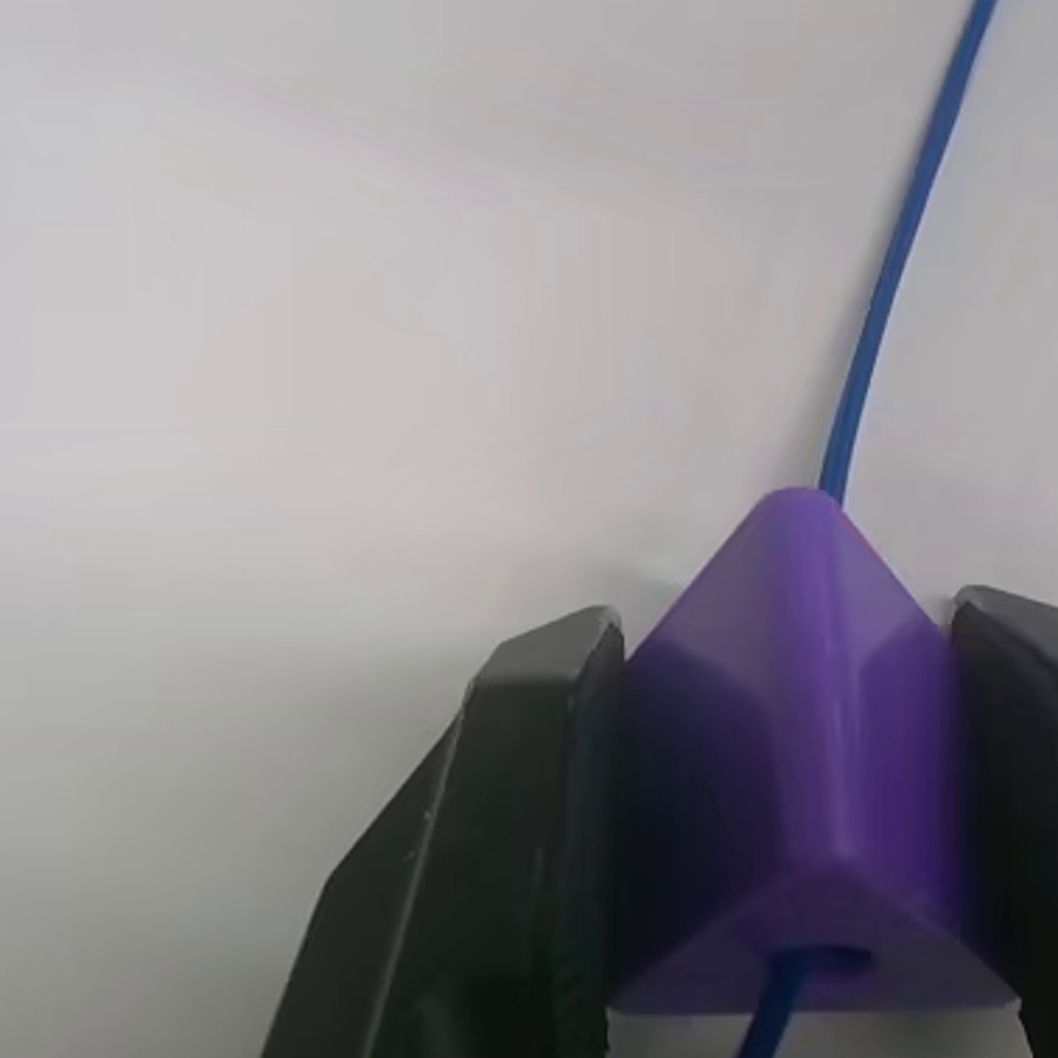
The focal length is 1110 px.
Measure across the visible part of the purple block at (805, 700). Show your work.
Real size ≈ 3.9 cm
Edge pixels: (802, 488), (810, 1008)
Size in pixels = √((810 - 802)² + (1008 - 488)²) = 520 px
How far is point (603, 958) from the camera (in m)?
0.07
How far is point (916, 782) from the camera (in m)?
0.07
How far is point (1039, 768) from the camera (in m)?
0.07
